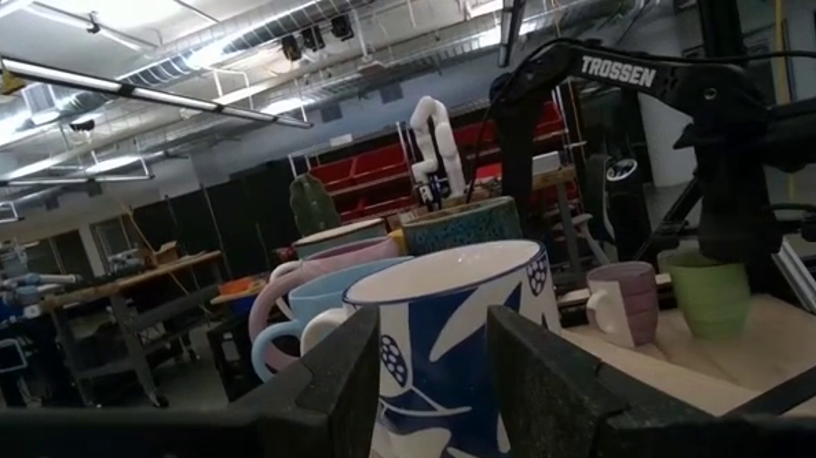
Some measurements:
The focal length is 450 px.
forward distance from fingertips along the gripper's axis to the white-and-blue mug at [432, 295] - 4 cm
